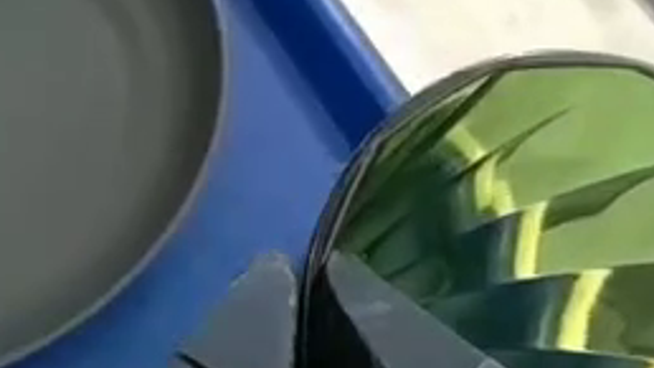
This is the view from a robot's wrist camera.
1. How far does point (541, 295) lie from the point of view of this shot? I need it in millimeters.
About 141 mm
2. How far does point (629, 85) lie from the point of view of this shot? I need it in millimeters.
About 144 mm
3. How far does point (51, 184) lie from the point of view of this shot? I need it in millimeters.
About 333 mm
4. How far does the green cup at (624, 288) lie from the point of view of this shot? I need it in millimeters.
About 143 mm
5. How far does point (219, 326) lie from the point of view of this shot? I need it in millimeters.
About 82 mm
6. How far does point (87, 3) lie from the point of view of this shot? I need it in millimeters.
About 377 mm
